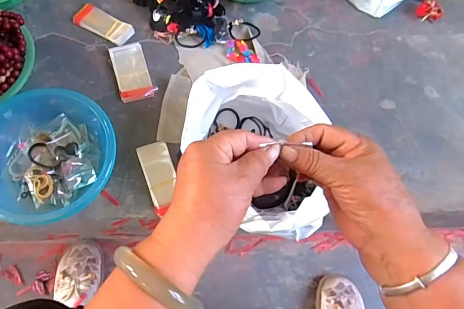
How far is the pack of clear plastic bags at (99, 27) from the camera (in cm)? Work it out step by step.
Opposite edges: (77, 11), (130, 38)
Real size ≈ 12.6 cm
Size in pixels = √((130 − 77)² + (38 − 11)²) = 59 px
Focal length ≈ 360 px
Depth = focal length × real size ÷ size in pixels = 360 × 12.6 ÷ 59 = 76.9 cm
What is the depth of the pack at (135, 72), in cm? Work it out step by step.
Opposite edges: (126, 44), (141, 99)
Real size ≈ 11.4 cm
Size in pixels = √((141 − 126)² + (99 − 44)²) = 57 px
Depth = focal length × real size ÷ size in pixels = 360 × 11.4 ÷ 57 = 72.0 cm
